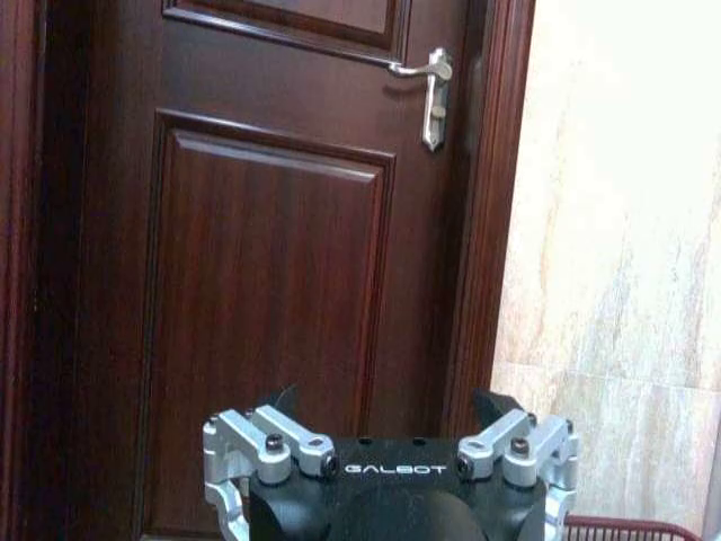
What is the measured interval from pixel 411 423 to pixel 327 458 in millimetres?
666

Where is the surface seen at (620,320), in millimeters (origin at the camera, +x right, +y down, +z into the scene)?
(469, 67, 676)

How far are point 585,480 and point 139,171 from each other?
93.0cm

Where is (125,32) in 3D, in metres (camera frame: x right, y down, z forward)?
(-0.427, -0.319, 0.647)

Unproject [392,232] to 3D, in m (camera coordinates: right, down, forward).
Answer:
(0.051, -0.059, 0.724)

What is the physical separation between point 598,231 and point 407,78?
1.354 ft

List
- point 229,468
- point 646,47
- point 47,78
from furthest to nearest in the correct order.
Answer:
point 646,47, point 47,78, point 229,468

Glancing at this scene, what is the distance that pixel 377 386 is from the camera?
2.436 ft

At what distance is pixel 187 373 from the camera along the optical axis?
0.700 meters

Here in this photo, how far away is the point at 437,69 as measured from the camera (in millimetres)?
699

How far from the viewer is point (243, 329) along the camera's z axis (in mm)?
705

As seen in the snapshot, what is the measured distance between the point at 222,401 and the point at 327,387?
0.203 meters

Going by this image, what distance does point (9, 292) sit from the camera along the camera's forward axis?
0.546 m

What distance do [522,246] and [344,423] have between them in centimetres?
42.5

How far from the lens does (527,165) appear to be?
64.3 centimetres

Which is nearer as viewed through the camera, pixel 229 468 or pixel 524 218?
pixel 229 468

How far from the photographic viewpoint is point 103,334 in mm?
676

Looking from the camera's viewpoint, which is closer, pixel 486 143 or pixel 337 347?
pixel 486 143

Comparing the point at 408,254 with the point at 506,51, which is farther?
the point at 408,254

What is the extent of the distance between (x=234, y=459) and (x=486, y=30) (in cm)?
66.6

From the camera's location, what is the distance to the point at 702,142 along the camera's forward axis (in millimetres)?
677

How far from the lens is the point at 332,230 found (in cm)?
71.1

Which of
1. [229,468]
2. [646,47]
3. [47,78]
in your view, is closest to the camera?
[229,468]
